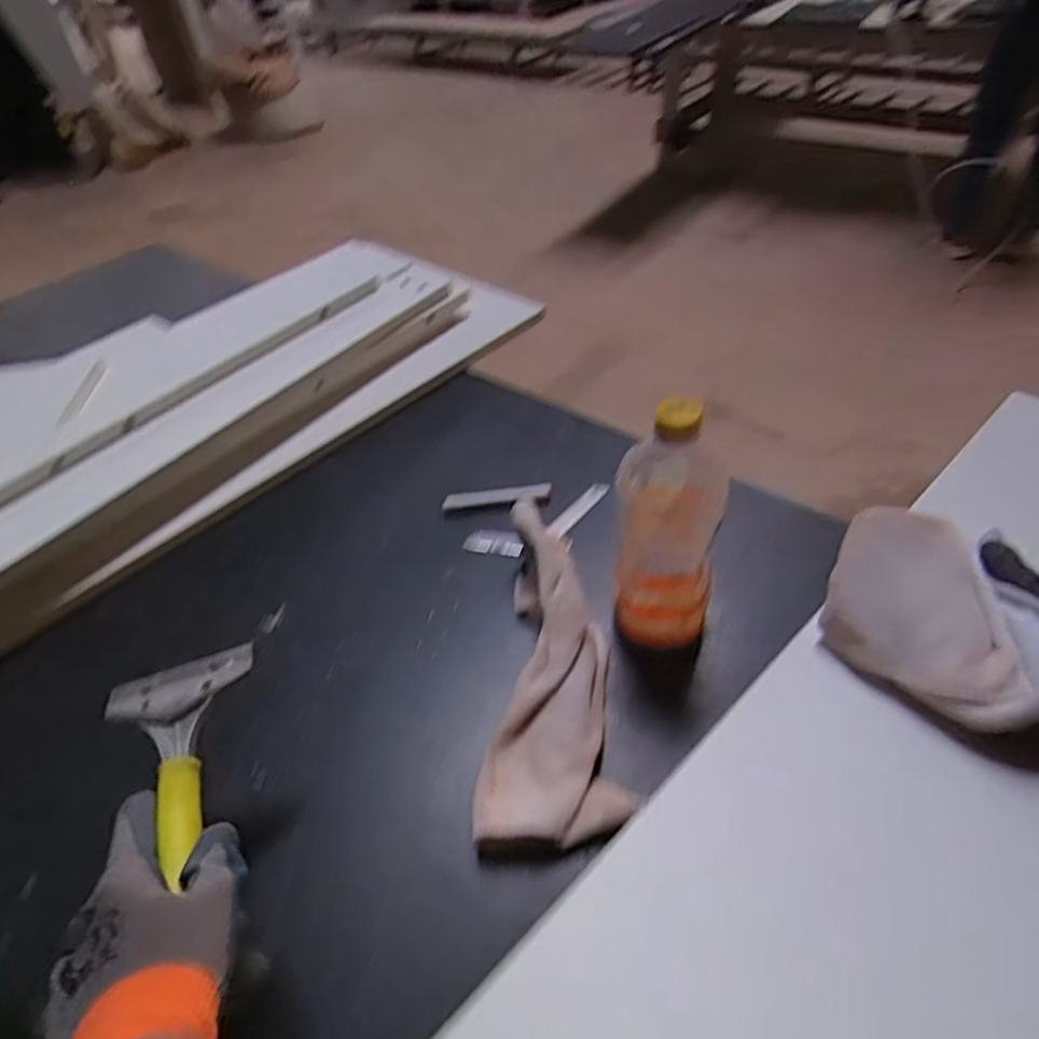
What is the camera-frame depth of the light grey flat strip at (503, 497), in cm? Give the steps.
Edges: (442, 504), (551, 490)
True size across the view ≈ 11.3 cm
Size in the image = √((551 − 442)² + (504 − 490)²) = 110 px
Focal length ≈ 650 px
Distance from the camera = focal length × true size / size in the image = 650 × 11.3 / 110 = 66.8 cm
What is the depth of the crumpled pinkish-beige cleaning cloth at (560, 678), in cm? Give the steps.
Edges: (534, 502), (487, 848)
True size across the view ≈ 27.4 cm
Size in the image = √((534 − 487)² + (848 − 502)²) = 349 px
Distance from the camera = focal length × true size / size in the image = 650 × 27.4 / 349 = 51.0 cm
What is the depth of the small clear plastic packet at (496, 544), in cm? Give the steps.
Edges: (465, 539), (522, 546)
True size across the view ≈ 5.7 cm
Size in the image = √((522 − 465)² + (546 − 539)²) = 57 px
Distance from the camera = focal length × true size / size in the image = 650 × 5.7 / 57 = 65.0 cm
